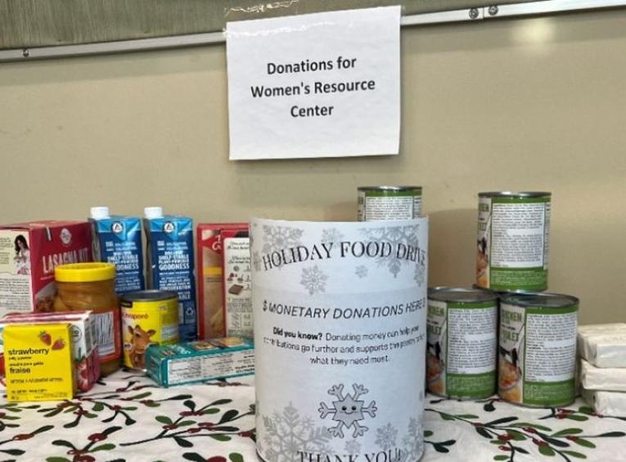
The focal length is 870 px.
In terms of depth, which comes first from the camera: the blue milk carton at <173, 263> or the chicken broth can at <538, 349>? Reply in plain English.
The chicken broth can is nearer.
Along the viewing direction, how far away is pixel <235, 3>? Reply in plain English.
Roughly 1219 millimetres from the viewpoint.
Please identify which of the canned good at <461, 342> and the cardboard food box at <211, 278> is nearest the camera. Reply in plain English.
The closer one is the canned good.
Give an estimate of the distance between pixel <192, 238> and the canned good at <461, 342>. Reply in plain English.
About 384 millimetres, straight-line.
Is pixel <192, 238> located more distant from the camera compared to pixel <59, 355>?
Yep.
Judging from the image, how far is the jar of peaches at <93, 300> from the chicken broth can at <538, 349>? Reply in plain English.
It's about 529 millimetres.
